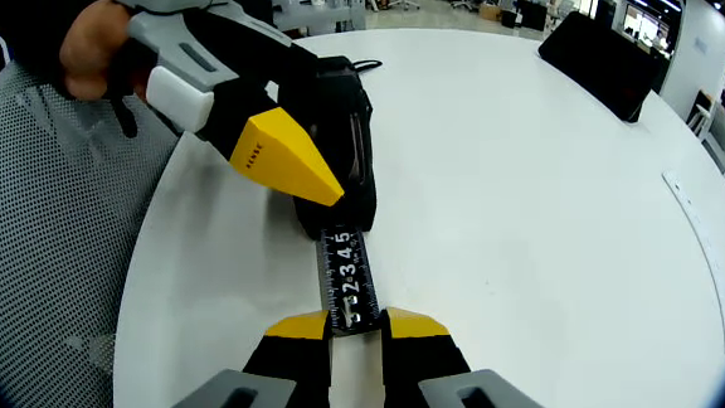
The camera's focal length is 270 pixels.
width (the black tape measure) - 2.3 cm
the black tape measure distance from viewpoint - 11.9 cm
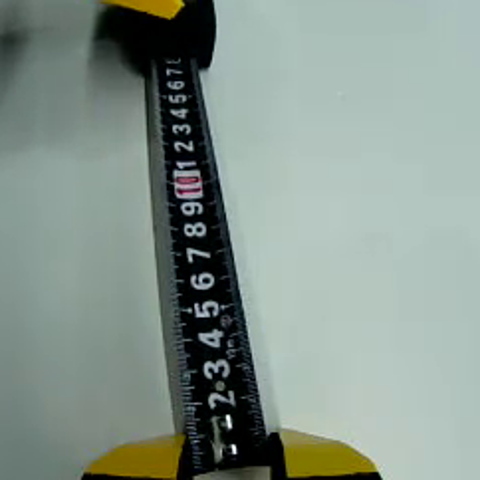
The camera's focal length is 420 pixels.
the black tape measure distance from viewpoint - 13.2 cm
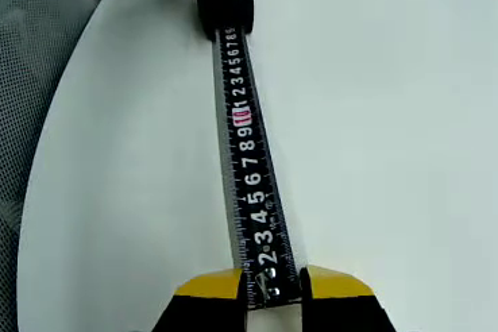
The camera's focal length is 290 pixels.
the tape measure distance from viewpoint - 12.9 cm
